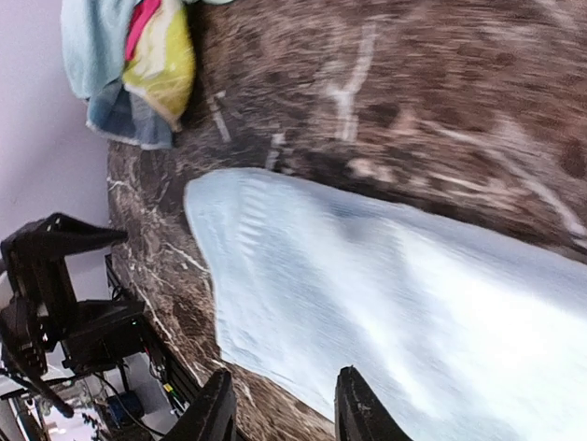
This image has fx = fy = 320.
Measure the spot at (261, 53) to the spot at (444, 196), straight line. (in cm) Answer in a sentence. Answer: The straight-line distance between the spot at (261, 53) and the spot at (444, 196) is 15.9 centimeters.
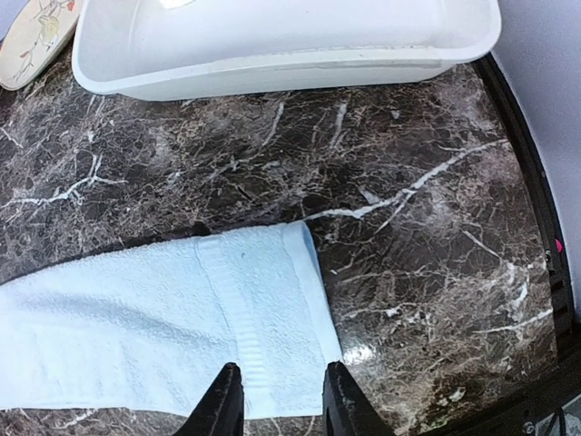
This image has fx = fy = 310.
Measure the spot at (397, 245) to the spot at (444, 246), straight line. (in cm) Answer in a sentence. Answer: The straight-line distance between the spot at (397, 245) and the spot at (444, 246) is 4.2 centimeters.
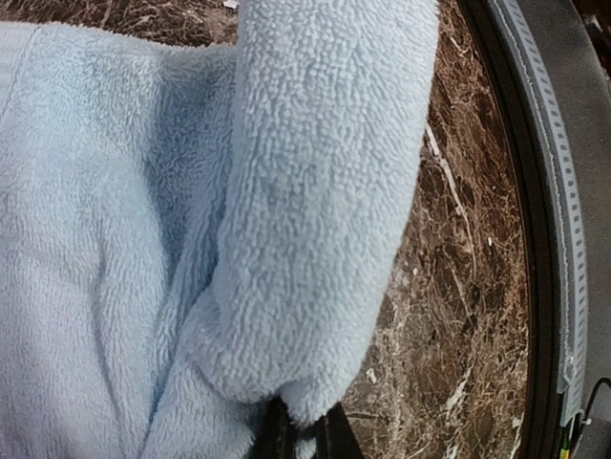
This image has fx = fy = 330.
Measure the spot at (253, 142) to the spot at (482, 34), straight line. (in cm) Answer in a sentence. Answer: The straight-line distance between the spot at (253, 142) and the spot at (482, 34) is 23.8 centimeters.
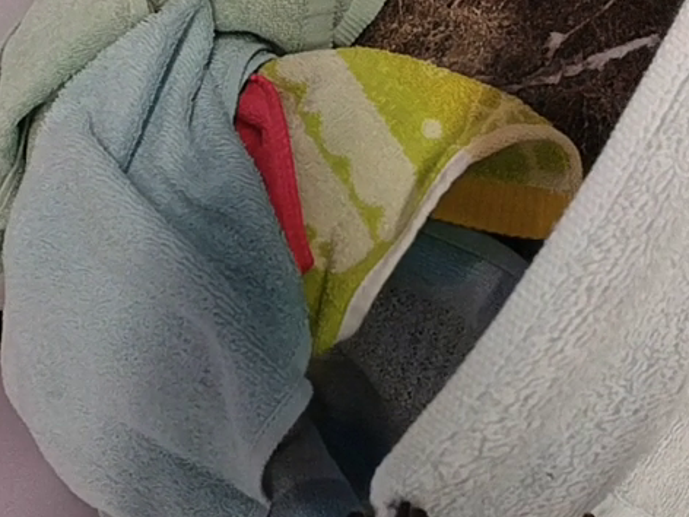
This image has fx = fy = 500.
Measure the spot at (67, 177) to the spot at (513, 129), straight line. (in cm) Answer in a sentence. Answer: The straight-line distance between the spot at (67, 177) and the spot at (513, 129) is 15.9 centimeters.
